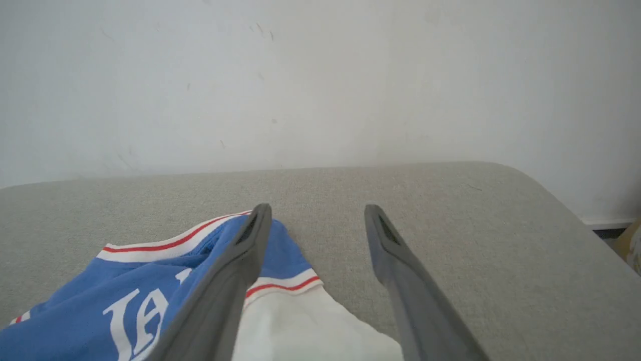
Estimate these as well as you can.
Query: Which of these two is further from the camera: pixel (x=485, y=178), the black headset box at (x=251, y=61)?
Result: no black headset box in this image
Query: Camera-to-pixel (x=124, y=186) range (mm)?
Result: 419
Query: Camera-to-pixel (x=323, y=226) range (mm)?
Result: 296
